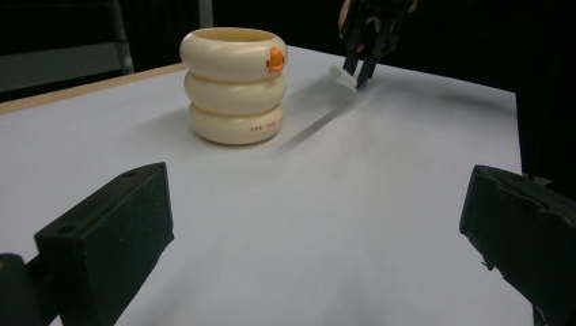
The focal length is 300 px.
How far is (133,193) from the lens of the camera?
7.2cm

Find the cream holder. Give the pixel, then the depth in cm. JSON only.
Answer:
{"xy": [234, 84], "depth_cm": 26.7}

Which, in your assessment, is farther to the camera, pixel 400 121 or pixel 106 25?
pixel 106 25

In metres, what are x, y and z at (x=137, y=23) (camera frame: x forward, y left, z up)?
(2.068, 1.062, 0.986)

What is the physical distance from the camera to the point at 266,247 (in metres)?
0.196

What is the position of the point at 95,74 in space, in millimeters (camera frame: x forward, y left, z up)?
(1639, 1078, 500)

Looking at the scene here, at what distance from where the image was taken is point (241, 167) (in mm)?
272

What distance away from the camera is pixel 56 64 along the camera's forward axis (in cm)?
147.3

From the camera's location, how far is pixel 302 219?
220 mm

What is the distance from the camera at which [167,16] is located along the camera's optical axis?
224.5cm

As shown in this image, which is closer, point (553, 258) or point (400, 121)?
point (553, 258)

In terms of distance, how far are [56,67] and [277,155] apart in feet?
5.662

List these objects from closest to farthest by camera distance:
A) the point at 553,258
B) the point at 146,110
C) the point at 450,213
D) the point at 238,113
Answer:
the point at 553,258
the point at 450,213
the point at 238,113
the point at 146,110

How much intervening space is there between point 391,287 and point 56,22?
1.878 meters

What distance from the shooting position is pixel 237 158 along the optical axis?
0.933 feet

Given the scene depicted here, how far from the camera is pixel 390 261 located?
19.3 centimetres

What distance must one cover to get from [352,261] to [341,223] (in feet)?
0.113

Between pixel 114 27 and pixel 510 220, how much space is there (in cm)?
197.0
